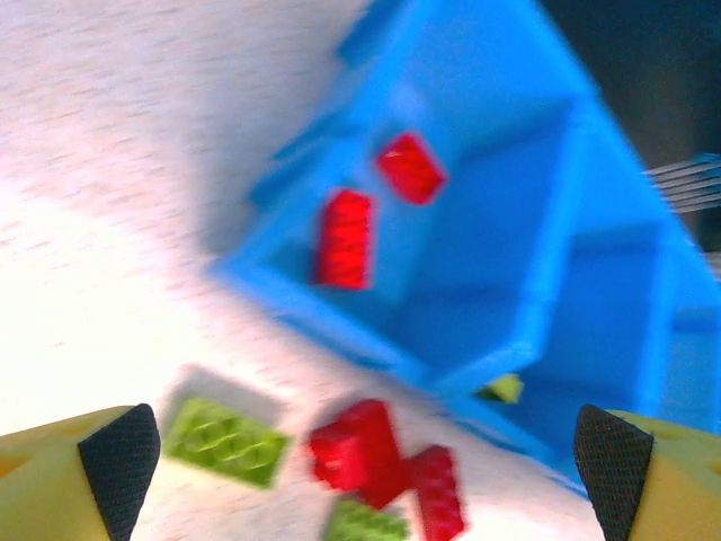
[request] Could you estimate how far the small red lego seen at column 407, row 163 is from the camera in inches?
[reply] ~12.8 in
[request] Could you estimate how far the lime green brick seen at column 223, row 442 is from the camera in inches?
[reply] ~9.1 in
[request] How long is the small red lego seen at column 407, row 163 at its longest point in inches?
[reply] ~2.1 in
